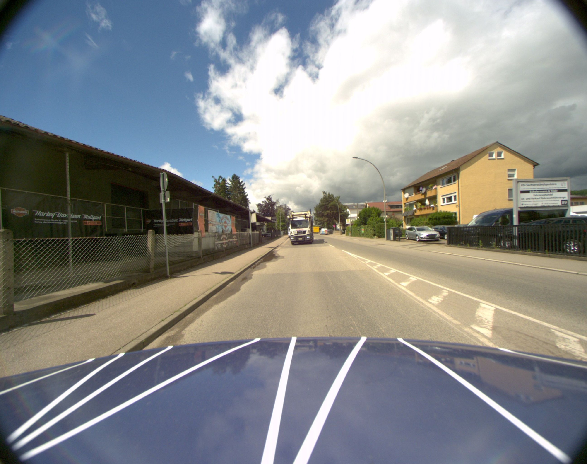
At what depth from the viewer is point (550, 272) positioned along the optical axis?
701 cm

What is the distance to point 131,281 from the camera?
6103 millimetres

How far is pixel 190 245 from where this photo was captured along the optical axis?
1070 centimetres

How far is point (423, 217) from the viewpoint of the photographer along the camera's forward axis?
126ft

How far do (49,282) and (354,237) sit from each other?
109 ft

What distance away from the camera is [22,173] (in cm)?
729

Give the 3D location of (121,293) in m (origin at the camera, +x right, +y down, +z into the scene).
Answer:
(-4.25, 1.44, 5.07)

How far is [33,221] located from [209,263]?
5.60m

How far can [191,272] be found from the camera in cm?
814

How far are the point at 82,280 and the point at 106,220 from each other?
3.26 m

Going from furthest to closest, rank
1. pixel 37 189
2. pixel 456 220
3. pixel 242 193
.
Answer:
pixel 242 193
pixel 456 220
pixel 37 189

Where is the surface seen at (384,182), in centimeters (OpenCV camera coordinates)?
(1039, -597, 2391)

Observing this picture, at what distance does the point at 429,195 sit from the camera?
34086mm

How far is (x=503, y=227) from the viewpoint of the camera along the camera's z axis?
34.8 ft

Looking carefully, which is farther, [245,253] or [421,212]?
[421,212]

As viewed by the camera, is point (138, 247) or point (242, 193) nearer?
point (138, 247)

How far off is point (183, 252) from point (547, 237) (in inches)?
664

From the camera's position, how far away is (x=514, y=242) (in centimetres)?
1022

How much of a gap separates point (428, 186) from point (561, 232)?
32.5 metres

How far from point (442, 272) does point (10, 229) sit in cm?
1325

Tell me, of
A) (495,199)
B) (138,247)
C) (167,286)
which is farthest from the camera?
(495,199)

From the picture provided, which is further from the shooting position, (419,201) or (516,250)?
(419,201)

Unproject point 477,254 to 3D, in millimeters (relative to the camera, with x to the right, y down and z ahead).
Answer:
(9903, 1101, 11190)
